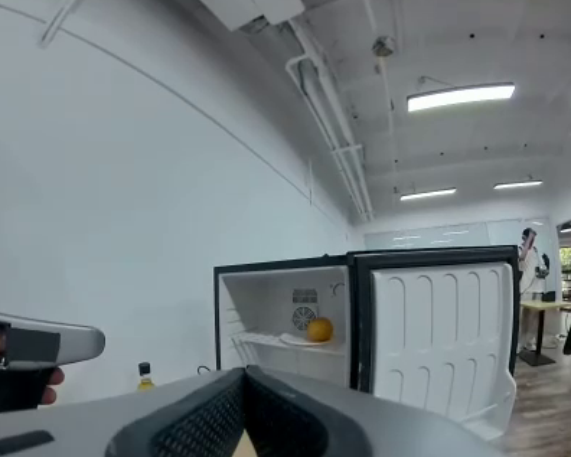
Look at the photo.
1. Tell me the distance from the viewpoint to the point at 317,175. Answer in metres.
2.881 metres.
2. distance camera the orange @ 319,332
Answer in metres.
The orange @ 319,332 sits about 0.501 metres away.
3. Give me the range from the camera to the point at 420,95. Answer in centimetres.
Approximately 180.1 centimetres.
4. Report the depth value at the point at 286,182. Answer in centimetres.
Somewhere near 193.2 centimetres.
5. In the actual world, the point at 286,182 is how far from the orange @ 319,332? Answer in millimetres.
I'd say 1578 millimetres.
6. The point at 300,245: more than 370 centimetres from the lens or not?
No
